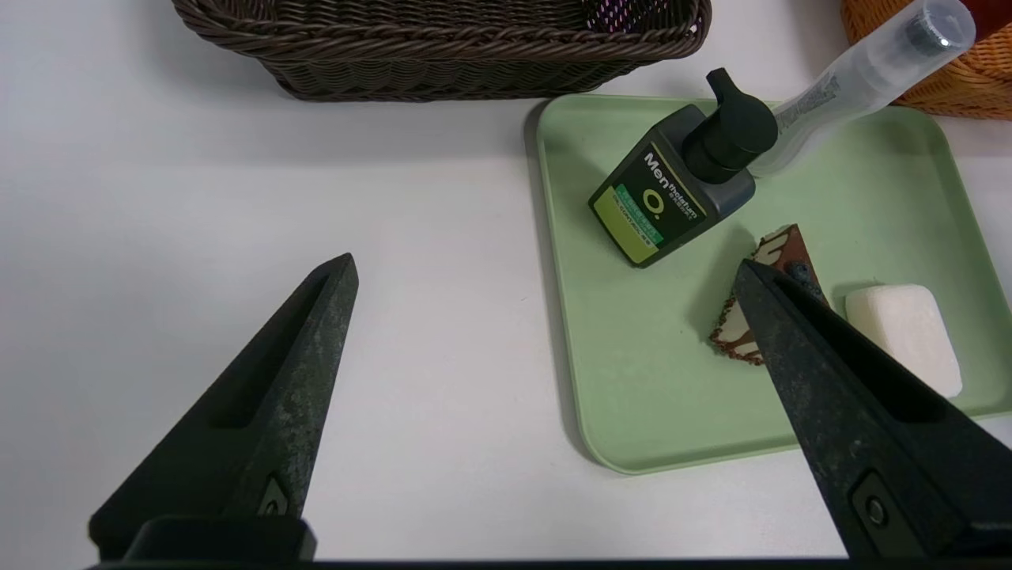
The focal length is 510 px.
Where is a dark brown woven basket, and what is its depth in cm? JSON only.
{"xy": [345, 50], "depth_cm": 25.2}
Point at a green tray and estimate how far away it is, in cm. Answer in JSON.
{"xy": [680, 408], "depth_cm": 33.9}
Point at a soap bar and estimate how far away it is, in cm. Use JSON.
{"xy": [894, 313], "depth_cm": 36.5}
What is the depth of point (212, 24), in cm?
23.6
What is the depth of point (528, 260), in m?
0.35
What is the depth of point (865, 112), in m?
0.32
